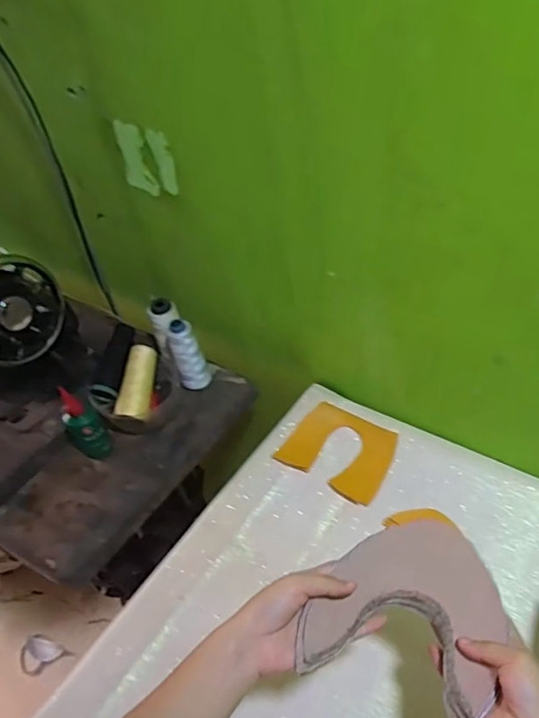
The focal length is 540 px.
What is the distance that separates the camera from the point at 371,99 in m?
0.54

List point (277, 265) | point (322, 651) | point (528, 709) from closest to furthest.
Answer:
point (528, 709) < point (322, 651) < point (277, 265)

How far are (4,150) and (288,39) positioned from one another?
0.61m

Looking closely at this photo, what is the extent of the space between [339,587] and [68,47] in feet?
2.21

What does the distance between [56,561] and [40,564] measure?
19 millimetres

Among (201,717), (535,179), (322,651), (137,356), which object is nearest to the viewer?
(201,717)

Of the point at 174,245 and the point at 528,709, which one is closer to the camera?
the point at 528,709

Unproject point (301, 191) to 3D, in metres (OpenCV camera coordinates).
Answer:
(0.045, -0.174, 0.653)

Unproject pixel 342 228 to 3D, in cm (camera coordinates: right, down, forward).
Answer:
(9.0, -13.7, 64.7)

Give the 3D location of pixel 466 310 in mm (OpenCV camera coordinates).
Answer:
(225, -49, 599)

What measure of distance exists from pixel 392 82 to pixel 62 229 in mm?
687

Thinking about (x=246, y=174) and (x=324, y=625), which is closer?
(x=324, y=625)

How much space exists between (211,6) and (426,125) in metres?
0.24

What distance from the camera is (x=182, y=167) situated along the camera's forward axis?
759mm

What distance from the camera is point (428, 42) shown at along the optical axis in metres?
0.48

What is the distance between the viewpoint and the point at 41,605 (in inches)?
58.46

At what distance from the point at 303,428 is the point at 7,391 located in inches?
17.01

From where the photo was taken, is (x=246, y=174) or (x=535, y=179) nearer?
(x=535, y=179)

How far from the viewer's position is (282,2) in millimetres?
545

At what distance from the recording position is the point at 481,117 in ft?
1.58

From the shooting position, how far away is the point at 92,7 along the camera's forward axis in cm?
69.6

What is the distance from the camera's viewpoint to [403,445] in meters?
0.74

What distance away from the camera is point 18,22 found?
771 millimetres
